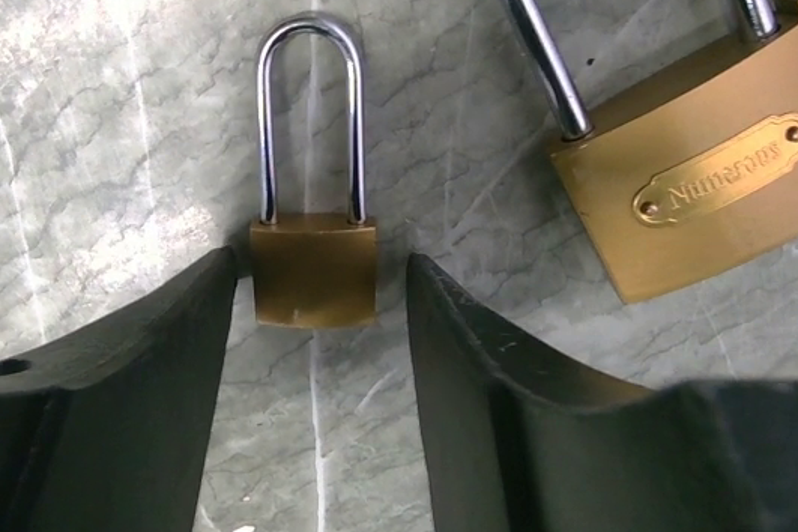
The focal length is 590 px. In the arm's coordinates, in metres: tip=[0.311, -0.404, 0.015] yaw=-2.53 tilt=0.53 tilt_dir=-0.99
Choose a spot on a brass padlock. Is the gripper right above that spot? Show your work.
Brass padlock: at (313, 259)
Where the gripper would land: (320, 264)
Error right in the image ≈ -0.001 m
Error up in the image ≈ 0.006 m
Image right, in the arm's axes = (cos(yaw), sin(yaw)) = (cos(-2.53), sin(-2.53)) = (-0.819, -0.574)
Image up, in the arm's axes = (-sin(yaw), cos(yaw)) = (0.574, -0.819)
Move = error right × image right + error up × image up = -0.001 × (-0.819, -0.574) + 0.006 × (0.574, -0.819) = (0.004, -0.004) m
Goal = tip + move = (0.311, -0.404) + (0.004, -0.004) = (0.315, -0.408) m
Distance to move = √(0.004² + (-0.004)²) = 0.006 m
Lined up (within 0.02 m)? 0.006 < 0.02, so yes
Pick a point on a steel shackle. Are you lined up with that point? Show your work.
Steel shackle: at (323, 24)
Where the gripper would land: (320, 264)
Error right in the image ≈ 0.001 m
Error up in the image ≈ 0.059 m
Image right, in the arm's axes = (cos(yaw), sin(yaw)) = (cos(-2.53), sin(-2.53)) = (-0.819, -0.574)
Image up, in the arm's axes = (-sin(yaw), cos(yaw)) = (0.574, -0.819)
Move = error right × image right + error up × image up = 0.001 × (-0.819, -0.574) + 0.059 × (0.574, -0.819) = (0.033, -0.049) m
Goal = tip + move = (0.311, -0.404) + (0.033, -0.049) = (0.344, -0.453) m
Distance to move = √(0.033² + (-0.049)²) = 0.059 m
Lined up (within 0.02 m)? 0.059 ≥ 0.02, so no
